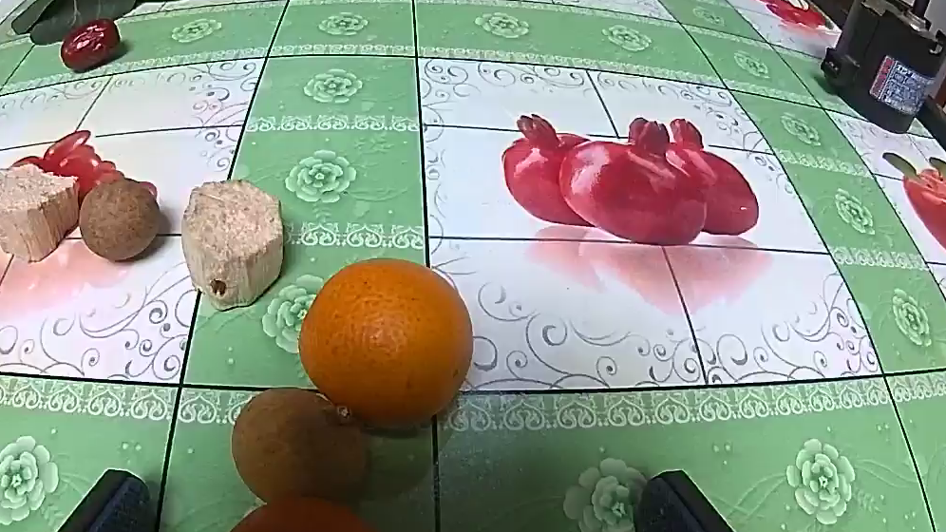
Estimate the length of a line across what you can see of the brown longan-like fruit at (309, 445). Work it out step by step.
Physical size ≈ 2.5 cm
Opposite edges: (231, 445), (368, 445)
Apparent size = 368 - 231 = 137 px
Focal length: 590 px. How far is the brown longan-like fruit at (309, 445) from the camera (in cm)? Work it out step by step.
Distance from the camera = focal length × physical size / apparent size = 590 × 2.5 / 137 = 10.8 cm
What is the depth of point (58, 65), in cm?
22.4
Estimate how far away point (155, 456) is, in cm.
11.8
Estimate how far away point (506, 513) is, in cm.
11.2
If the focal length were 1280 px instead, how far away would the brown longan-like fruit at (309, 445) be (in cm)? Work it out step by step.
Distance from the camera = focal length × physical size / apparent size = 1280 × 2.5 / 137 = 23.4 cm
